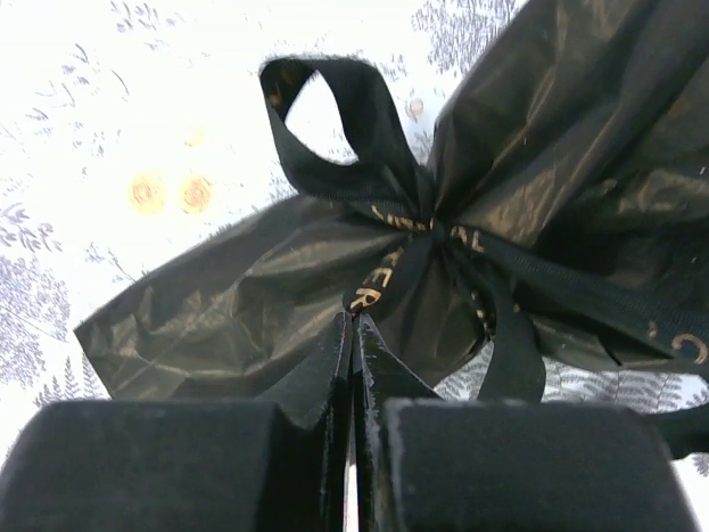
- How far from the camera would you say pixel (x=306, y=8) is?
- Pixel (x=306, y=8) sits about 10.5 in away.
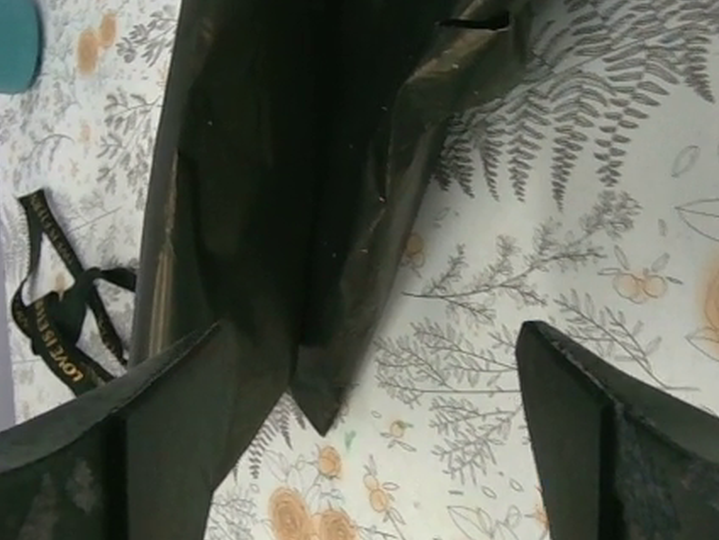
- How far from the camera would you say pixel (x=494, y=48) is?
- Pixel (x=494, y=48) sits about 8.0 in away.
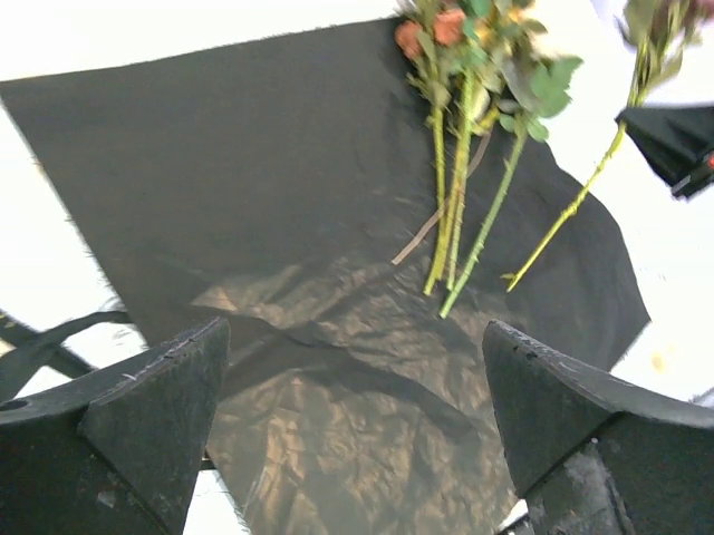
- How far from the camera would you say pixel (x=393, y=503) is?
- Pixel (x=393, y=503) sits about 14.3 in away.
